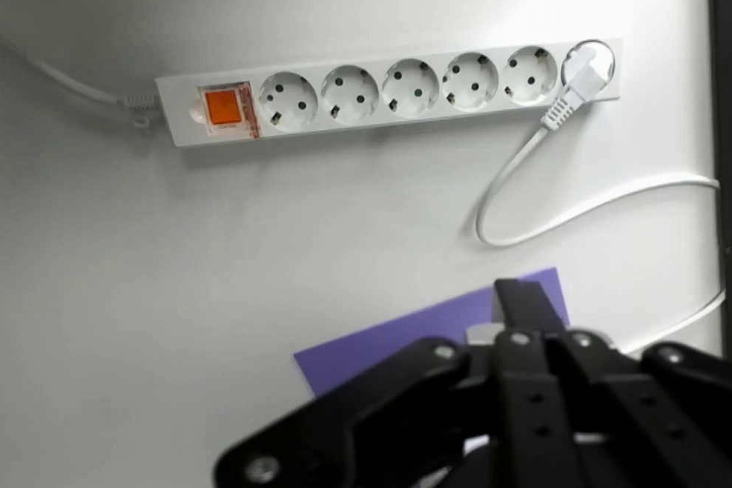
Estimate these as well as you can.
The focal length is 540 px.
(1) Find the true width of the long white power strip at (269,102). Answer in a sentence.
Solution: The real width of the long white power strip at (269,102) is roughly 45 millimetres.
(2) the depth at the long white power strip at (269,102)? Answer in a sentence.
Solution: Along the camera's viewing axis, the long white power strip at (269,102) is 394 millimetres out.
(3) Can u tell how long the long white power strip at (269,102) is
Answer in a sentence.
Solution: The estimate for the length of the long white power strip at (269,102) is 283 millimetres.
